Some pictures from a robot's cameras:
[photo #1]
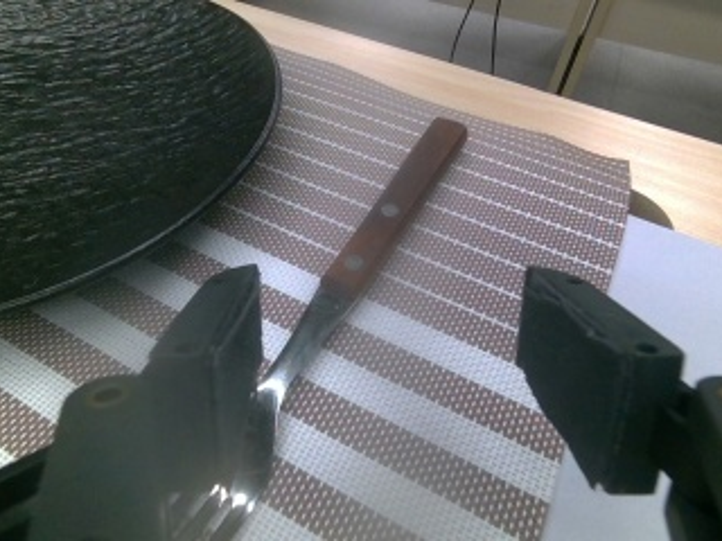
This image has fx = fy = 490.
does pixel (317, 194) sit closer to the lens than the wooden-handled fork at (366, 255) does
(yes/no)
No

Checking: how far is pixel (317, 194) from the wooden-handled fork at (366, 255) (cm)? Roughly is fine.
Approx. 4 centimeters

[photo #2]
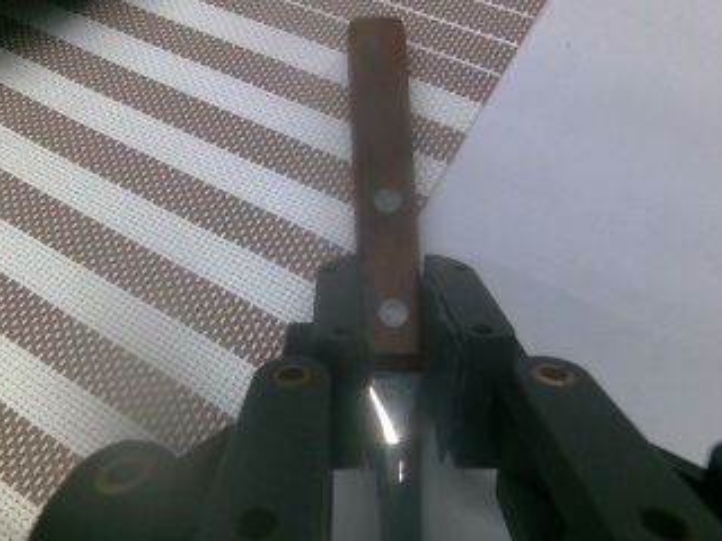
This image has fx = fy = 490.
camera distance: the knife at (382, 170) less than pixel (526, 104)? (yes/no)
Yes

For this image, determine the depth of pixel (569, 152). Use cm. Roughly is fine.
Approx. 13 centimeters

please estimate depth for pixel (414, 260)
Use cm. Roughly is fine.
Approx. 9 centimeters

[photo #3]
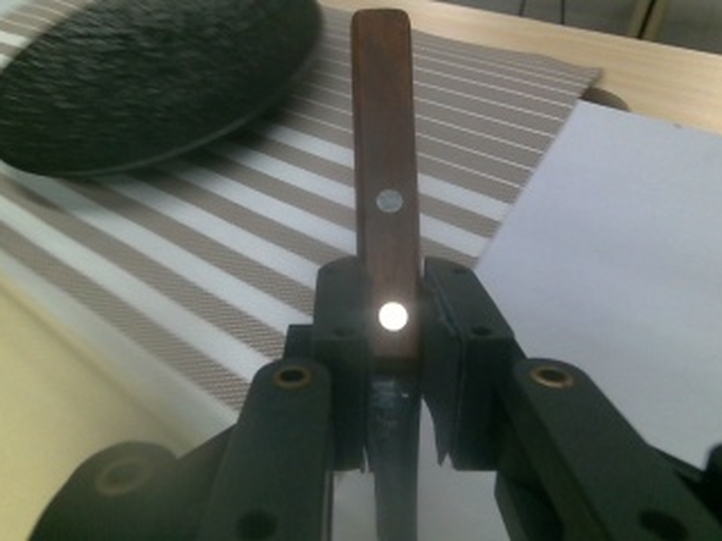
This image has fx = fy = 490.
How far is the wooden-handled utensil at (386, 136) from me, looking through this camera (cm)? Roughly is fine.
Approx. 10 centimeters

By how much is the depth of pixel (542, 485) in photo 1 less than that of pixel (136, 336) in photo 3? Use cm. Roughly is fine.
7 centimeters

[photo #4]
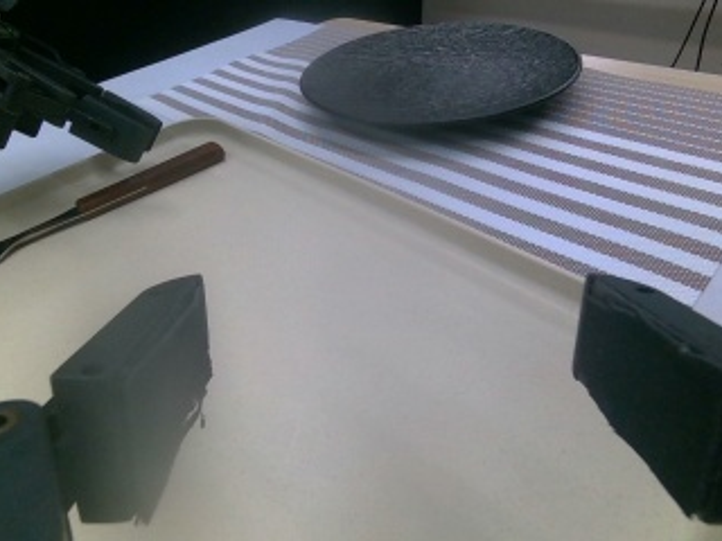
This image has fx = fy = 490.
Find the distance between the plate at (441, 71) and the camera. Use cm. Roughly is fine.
Approx. 40 centimeters

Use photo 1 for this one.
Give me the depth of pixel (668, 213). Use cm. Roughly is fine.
Approx. 22 centimeters

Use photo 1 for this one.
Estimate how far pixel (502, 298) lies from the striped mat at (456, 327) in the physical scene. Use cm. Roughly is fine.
Approx. 2 centimeters

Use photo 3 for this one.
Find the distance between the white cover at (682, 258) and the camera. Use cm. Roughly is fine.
Approx. 19 centimeters

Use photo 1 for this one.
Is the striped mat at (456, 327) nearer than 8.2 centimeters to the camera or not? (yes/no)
No

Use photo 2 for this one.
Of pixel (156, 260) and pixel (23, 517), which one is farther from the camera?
Pixel (156, 260)

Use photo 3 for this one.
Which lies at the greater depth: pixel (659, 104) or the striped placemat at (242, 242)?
Pixel (659, 104)

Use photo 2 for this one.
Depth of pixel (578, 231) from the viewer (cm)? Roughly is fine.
Approx. 12 centimeters

